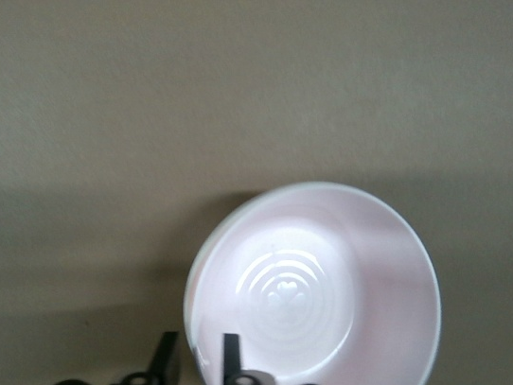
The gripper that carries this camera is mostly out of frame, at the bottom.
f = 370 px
In the gripper frame, the vertical correction needed to align with the white bowl located at (313,271) is 1.5 inches up.
The white bowl located at (313,271) lies ahead of the gripper tips, along the gripper axis, by 1.4 inches.
With respect to the gripper tips, the lateral displacement of the white bowl located at (313,271) is 2.3 inches to the right.
